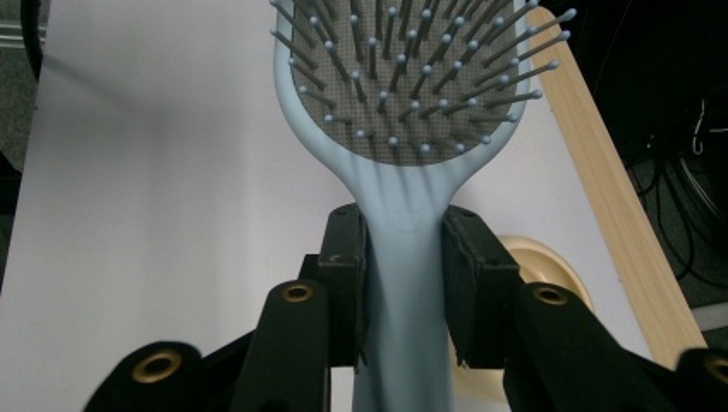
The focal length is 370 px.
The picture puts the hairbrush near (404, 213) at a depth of 3 in.
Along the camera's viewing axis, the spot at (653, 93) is 45 in out.
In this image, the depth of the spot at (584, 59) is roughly 51 in.
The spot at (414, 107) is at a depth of 3 in.
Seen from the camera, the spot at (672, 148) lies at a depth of 53 in.
